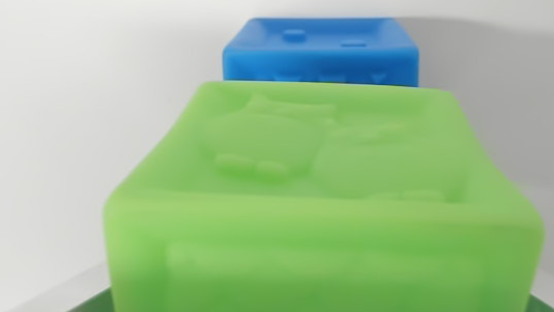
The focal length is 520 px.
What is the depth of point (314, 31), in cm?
17.9
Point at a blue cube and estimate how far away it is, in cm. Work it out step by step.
Position in the image: (293, 50)
Endpoints: (227, 46), (418, 52)
Span in the image = sqrt((418 - 227)^2 + (52 - 46)^2) = 191 px
Actual span: about 5.3 cm
Distance = focal length * actual span / span in the image = 520 * 5.3 / 191 = 14.4 cm
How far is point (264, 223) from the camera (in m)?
0.069
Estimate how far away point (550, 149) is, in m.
0.205
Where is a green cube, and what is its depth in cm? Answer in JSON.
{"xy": [353, 259], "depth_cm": 7.1}
